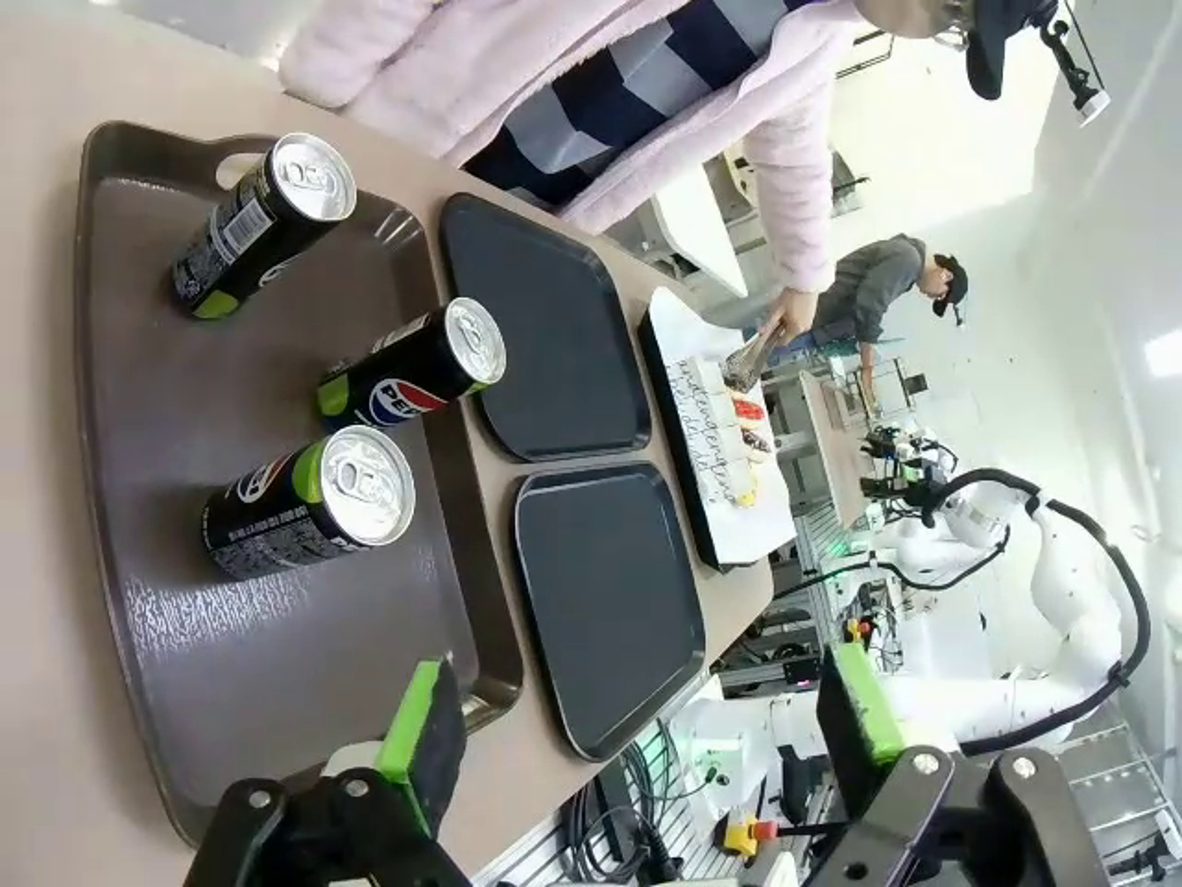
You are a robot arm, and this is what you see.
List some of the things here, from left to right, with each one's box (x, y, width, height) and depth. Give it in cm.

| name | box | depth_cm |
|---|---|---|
| brown plastic tray | [76, 122, 447, 719] | 29.7 |
| black soda can | [170, 133, 186, 187] | 27.2 |
| black soda can | [201, 425, 215, 153] | 25.7 |
| black soda can | [316, 298, 190, 131] | 34.5 |
| small black tray | [440, 194, 212, 268] | 69.6 |
| small black tray | [513, 462, 193, 299] | 65.1 |
| small black tray | [637, 312, 94, 261] | 88.9 |
| white paper sheet | [648, 288, 148, 276] | 94.3 |

